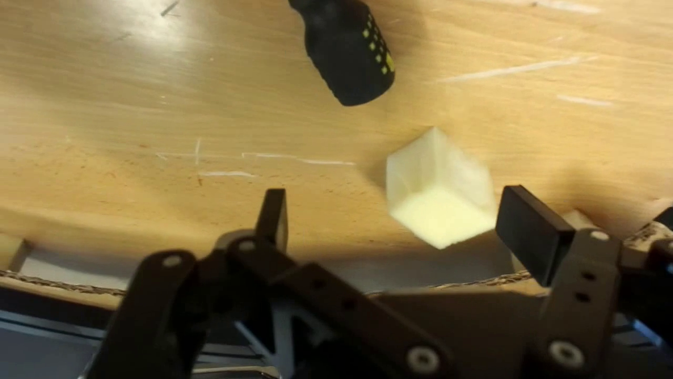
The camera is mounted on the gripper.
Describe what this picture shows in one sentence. A black gripper is open above a scratched wooden surface, near a pale cube-shaped block and a black object with yellow markings.
Please tell me the depth of the spot seen at 349,52 as seen from the camera. Report lengths in cm. Leave out the unit. 15.6
Okay, how far behind the spot at 395,115 does the spot at 226,168 sit (cm)? Leave out the unit. 4.7
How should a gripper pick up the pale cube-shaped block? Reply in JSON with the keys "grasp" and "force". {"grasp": "close the jaws on two opposite side faces", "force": "gentle but firm"}
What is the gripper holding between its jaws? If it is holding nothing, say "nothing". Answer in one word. Nothing
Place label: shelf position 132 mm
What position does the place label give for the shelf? The label gives a shelf position of 132 mm.
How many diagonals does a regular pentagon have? A regular pentagon has five diagonals.
